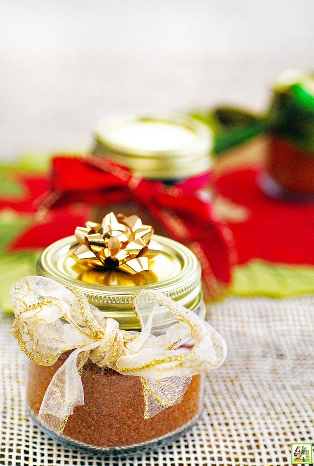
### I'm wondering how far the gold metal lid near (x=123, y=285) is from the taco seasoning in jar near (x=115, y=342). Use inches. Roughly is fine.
1 in

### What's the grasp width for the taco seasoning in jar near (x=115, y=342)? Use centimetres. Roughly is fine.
8 cm

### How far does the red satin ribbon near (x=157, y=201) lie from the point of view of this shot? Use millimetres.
513 mm

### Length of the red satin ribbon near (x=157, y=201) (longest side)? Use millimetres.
119 mm

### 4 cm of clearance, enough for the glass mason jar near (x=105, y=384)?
No

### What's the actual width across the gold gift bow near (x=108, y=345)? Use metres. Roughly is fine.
0.09 m

